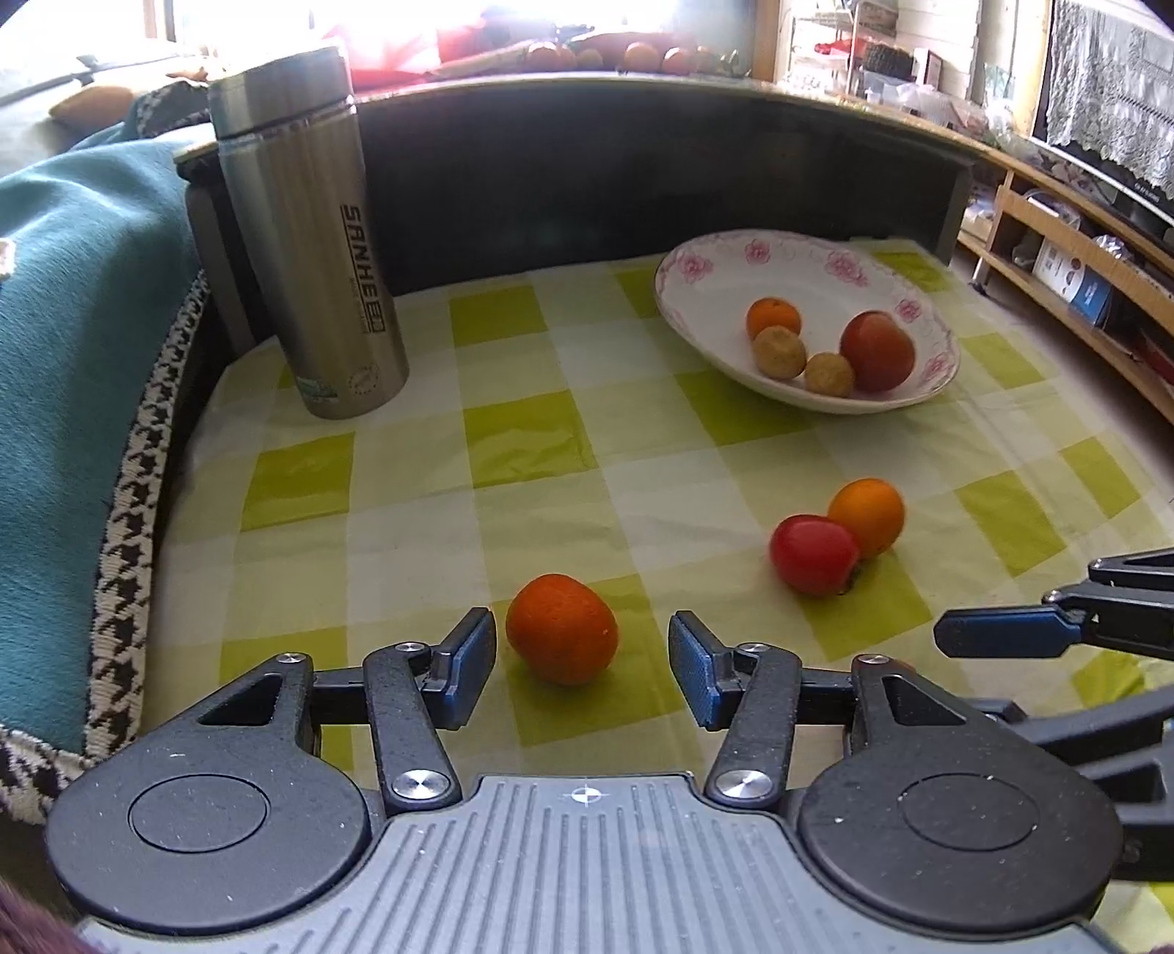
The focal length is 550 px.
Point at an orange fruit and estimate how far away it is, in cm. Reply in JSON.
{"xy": [560, 627], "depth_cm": 15.6}
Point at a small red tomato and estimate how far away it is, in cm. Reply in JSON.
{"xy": [813, 551], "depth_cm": 18.5}
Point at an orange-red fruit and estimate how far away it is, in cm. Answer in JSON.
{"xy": [878, 349], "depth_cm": 24.0}
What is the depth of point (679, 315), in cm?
28.5
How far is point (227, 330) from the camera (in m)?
0.306
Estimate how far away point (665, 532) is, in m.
0.217
